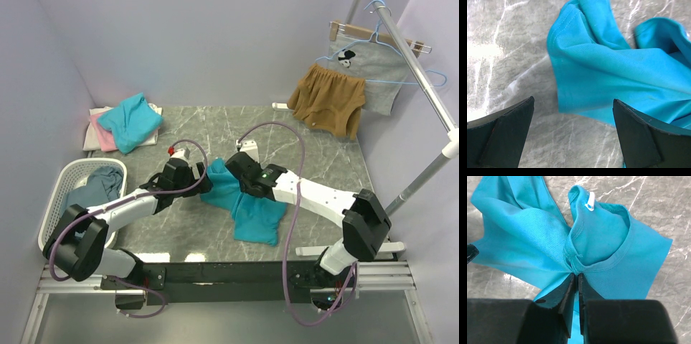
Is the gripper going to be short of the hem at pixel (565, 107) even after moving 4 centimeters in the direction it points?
no
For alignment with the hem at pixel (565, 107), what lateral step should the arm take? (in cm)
Maybe 1.3 centimeters left.
